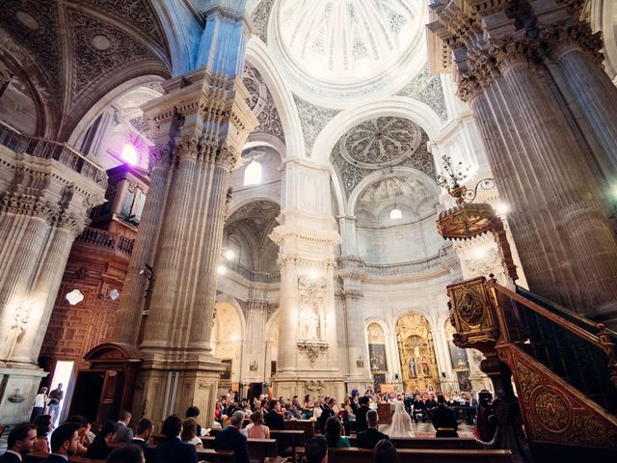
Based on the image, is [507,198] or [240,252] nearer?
[507,198]

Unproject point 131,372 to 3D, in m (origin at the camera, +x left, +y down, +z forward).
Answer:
(2.84, 2.27, 5.23)

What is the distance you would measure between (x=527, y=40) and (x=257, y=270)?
61.5 ft

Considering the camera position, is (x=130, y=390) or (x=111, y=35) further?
(x=111, y=35)

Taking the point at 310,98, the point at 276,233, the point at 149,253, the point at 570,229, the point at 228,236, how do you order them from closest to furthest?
the point at 570,229 → the point at 149,253 → the point at 276,233 → the point at 310,98 → the point at 228,236

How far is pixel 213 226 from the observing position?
6.86 metres

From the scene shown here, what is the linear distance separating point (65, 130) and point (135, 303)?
28.7 ft

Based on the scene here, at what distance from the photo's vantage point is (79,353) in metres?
10.9

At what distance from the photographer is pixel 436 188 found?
1978 cm

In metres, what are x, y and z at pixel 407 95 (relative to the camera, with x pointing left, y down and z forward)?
(-4.92, -6.79, 16.22)

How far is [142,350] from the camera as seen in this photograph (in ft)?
18.2

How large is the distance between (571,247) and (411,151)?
1695cm

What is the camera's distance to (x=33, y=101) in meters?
11.4

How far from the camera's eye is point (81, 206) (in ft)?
36.8

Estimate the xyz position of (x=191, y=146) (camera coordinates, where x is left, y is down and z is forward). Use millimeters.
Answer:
(2584, -1883, 7188)

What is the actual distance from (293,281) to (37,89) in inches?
440

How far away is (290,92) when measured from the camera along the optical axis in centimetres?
1583

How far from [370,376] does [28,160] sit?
1691cm

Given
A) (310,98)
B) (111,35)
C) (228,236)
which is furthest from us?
(228,236)

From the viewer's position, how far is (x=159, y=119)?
26.0 feet

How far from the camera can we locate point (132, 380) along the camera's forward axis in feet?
17.2

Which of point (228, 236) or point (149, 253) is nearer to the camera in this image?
point (149, 253)

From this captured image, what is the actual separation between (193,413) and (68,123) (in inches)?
453
